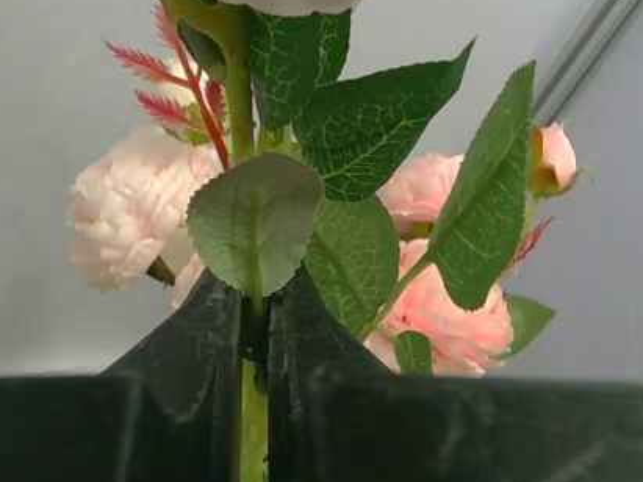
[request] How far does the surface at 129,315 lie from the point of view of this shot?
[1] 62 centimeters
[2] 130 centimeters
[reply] [1] 62 centimeters
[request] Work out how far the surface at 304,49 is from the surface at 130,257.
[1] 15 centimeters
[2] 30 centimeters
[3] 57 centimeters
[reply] [1] 15 centimeters
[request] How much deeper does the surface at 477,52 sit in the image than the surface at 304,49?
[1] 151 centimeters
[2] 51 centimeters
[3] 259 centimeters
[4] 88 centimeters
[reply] [2] 51 centimeters
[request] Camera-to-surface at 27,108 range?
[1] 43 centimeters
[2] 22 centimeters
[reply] [1] 43 centimeters
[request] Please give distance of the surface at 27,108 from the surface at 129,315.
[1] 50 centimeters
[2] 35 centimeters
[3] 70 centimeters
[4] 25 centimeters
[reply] [4] 25 centimeters
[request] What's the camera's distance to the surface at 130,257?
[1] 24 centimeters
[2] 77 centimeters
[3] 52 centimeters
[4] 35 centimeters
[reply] [1] 24 centimeters
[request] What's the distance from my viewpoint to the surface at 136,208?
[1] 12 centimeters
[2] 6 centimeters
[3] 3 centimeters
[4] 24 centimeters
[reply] [4] 24 centimeters
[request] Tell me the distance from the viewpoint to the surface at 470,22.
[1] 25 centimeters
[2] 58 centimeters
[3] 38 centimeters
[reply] [2] 58 centimeters
